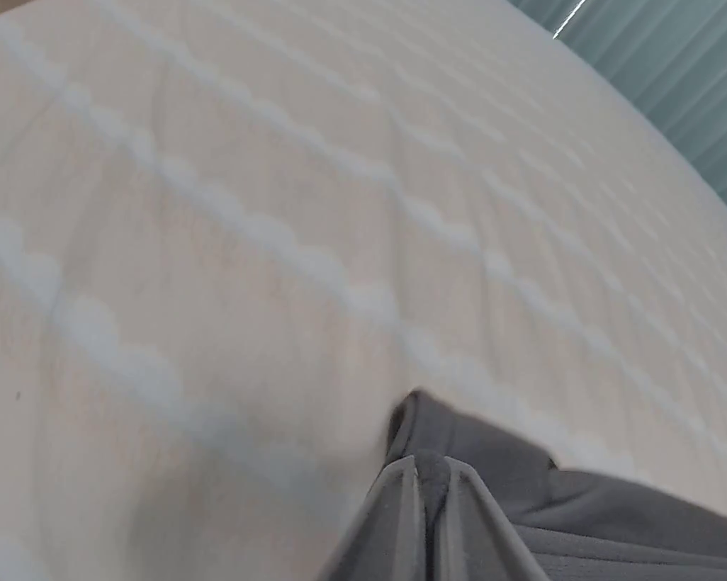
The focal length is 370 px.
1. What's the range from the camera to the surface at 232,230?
The depth is 15.9 centimeters.
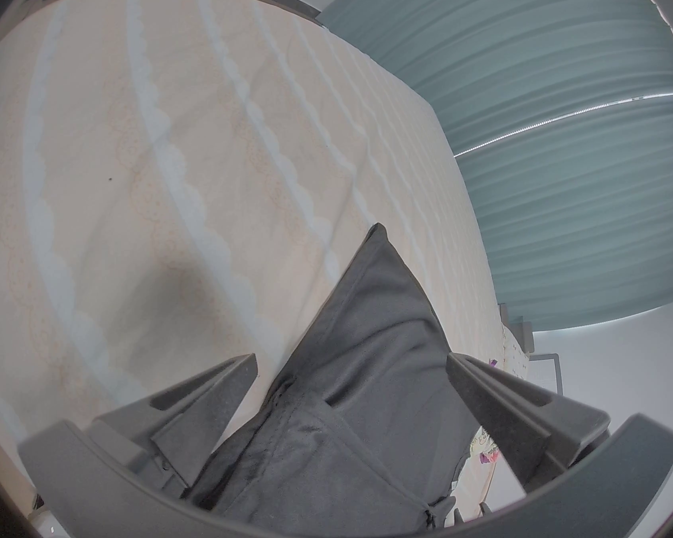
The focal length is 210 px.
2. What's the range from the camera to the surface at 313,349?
The depth is 13.9 centimeters.
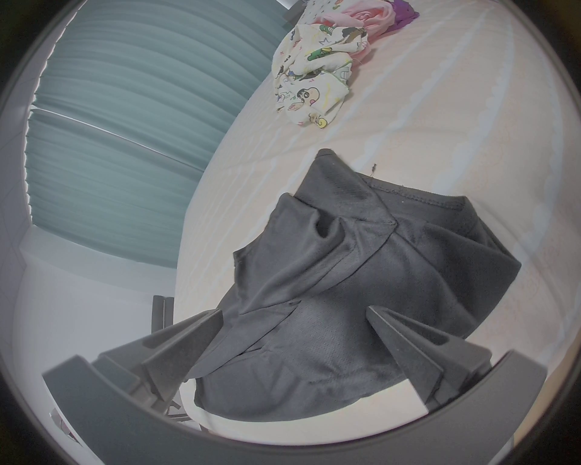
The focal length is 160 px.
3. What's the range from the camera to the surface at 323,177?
The depth is 16.0 centimeters.
